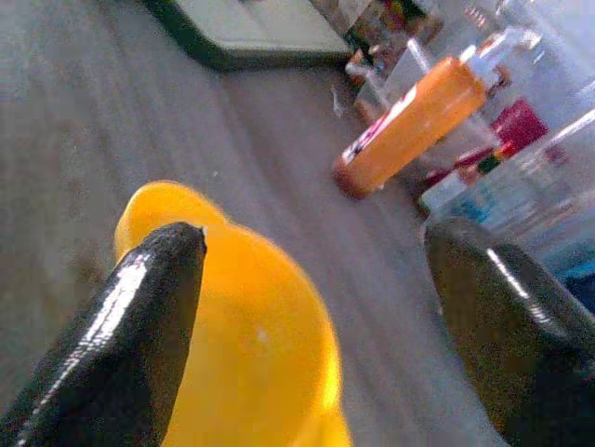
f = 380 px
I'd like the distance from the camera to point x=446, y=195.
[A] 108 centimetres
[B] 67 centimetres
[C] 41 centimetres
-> [C] 41 centimetres
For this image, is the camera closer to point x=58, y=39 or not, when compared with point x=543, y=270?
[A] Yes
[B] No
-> [B] No
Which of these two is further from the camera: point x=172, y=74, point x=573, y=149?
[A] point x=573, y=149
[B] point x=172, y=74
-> [A] point x=573, y=149
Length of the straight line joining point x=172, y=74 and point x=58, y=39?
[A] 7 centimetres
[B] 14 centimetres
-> [A] 7 centimetres
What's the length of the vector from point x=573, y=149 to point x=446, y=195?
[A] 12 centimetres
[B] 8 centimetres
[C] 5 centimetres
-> [A] 12 centimetres
